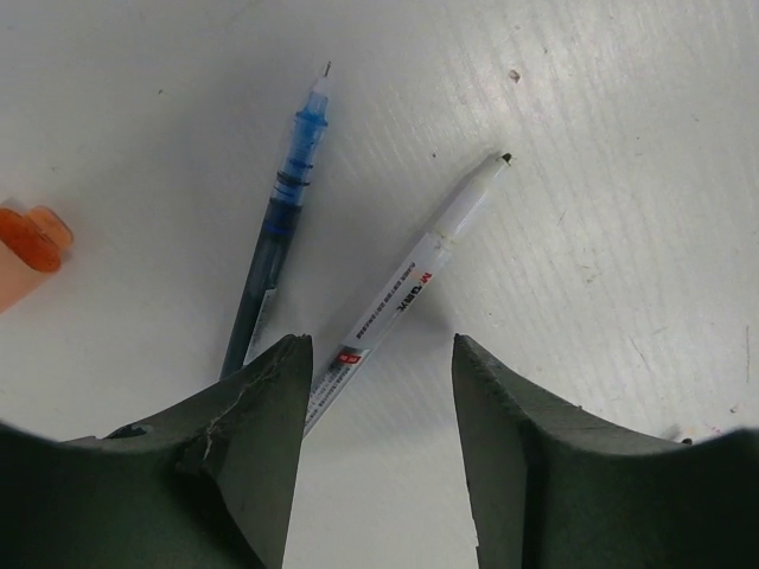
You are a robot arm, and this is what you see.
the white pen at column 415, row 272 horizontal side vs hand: right
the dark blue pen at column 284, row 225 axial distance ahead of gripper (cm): 1.8
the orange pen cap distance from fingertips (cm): 10.9
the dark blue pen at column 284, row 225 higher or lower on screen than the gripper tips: higher
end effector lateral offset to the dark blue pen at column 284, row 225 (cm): left 2.8
